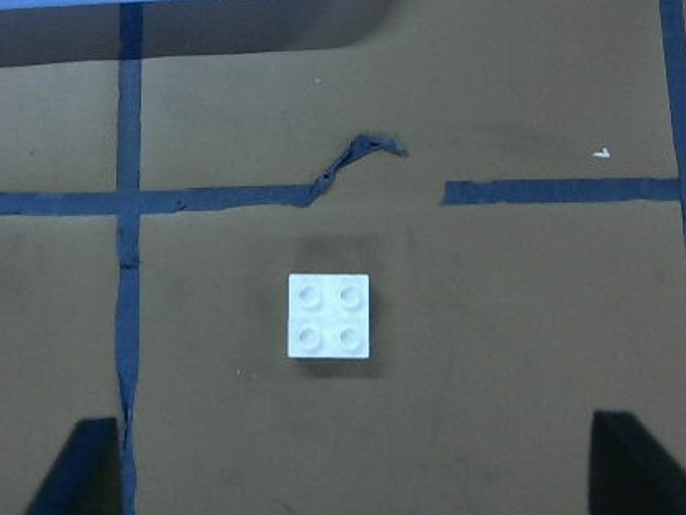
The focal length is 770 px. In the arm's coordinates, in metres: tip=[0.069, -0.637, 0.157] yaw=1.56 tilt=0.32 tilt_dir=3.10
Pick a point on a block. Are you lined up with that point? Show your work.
Block: pixel (326, 303)
Spot straight below the gripper: (323, 374)
Error right in the image ≈ 0.001 m
Error up in the image ≈ 0.029 m
Image right, in the arm's axes = (cos(yaw), sin(yaw)) = (cos(1.56), sin(1.56)) = (0.011, 1.000)
Image up, in the arm's axes = (-sin(yaw), cos(yaw)) = (-1.000, 0.011)
Move = error right * image right + error up * image up = 0.001 * (0.011, 1.000) + 0.029 * (-1.000, 0.011) = (-0.029, 0.001) m
Target = tip + move = (0.069, -0.637) + (-0.029, 0.001) = (0.040, -0.636) m
Length of the move = sqrt((-0.029)^2 + 0.001^2) = 0.029 m
Lined up (within 0.02 m)? 0.029 >= 0.02, so no
